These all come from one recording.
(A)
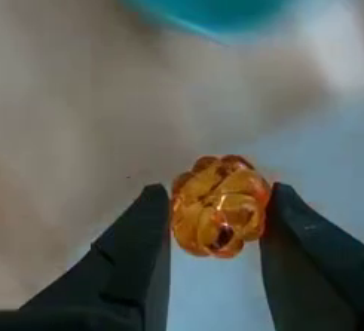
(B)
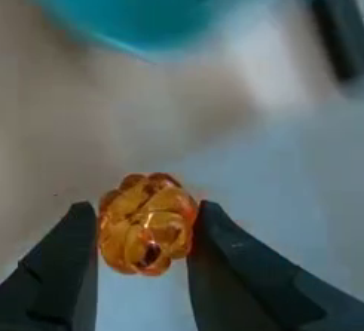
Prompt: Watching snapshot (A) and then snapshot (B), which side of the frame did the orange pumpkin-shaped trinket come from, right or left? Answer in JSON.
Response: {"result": "right"}

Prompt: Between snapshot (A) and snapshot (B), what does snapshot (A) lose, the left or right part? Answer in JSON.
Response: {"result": "right"}

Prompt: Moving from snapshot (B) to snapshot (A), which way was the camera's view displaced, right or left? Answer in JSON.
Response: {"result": "left"}

